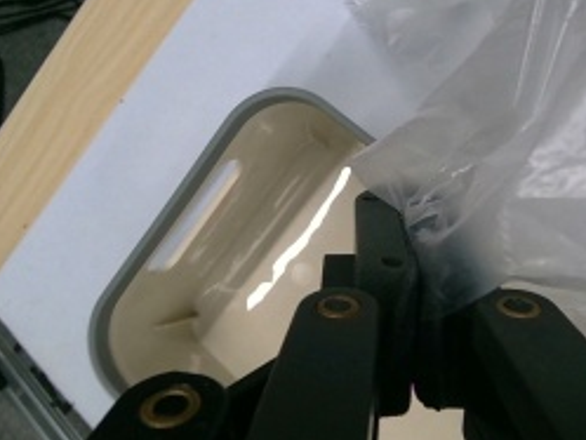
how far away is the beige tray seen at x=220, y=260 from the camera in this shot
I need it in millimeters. approx. 351 mm
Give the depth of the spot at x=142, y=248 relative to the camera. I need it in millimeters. approx. 283 mm
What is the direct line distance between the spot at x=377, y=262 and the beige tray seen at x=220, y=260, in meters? approx. 0.273 m
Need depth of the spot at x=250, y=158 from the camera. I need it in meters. approx. 0.298 m
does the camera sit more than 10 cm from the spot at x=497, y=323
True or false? false
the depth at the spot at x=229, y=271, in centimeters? approx. 35.7 cm
